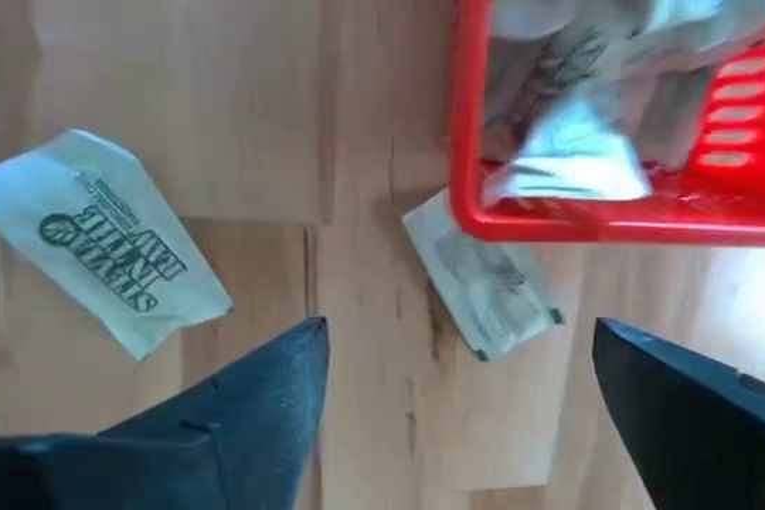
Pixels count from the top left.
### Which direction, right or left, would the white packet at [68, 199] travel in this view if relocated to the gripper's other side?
Right

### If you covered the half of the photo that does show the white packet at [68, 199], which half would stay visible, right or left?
Right

